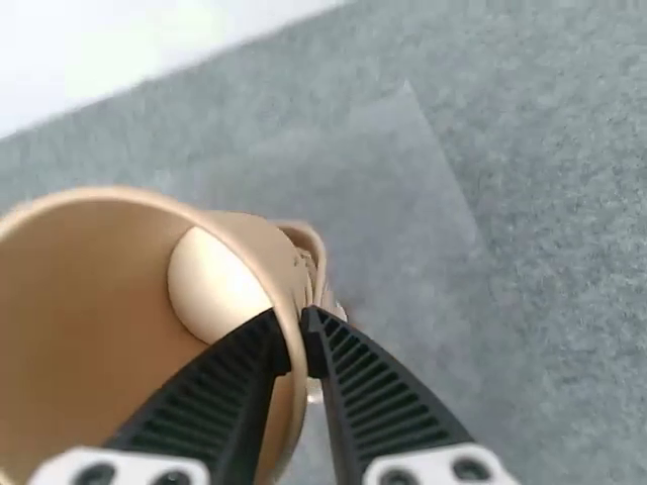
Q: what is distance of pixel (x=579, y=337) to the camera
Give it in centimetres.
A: Depth: 31.5 cm.
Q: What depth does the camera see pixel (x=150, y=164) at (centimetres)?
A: About 39.7 cm.
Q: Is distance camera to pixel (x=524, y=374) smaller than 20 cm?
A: No.
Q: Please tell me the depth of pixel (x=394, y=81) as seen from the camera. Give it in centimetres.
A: 40.2 cm or so.
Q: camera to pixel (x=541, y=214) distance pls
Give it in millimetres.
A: It's 348 mm away.
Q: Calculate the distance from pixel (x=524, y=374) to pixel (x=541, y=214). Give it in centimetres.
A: It's about 12.0 cm.
